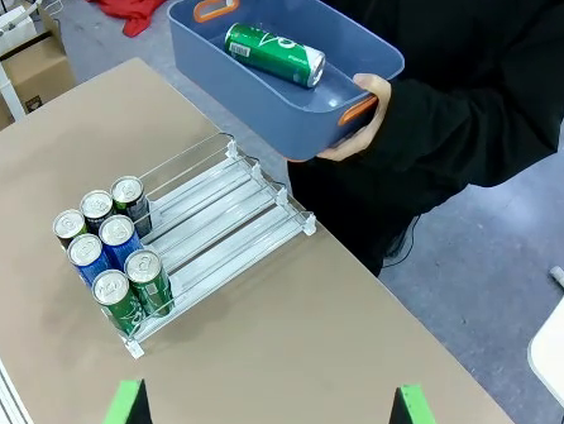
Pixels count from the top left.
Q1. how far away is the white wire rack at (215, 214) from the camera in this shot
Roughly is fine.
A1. 32 inches

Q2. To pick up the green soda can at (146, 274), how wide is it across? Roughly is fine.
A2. 2 inches

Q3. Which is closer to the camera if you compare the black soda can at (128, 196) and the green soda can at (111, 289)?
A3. the green soda can

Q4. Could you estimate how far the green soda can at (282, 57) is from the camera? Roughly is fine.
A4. 23 inches

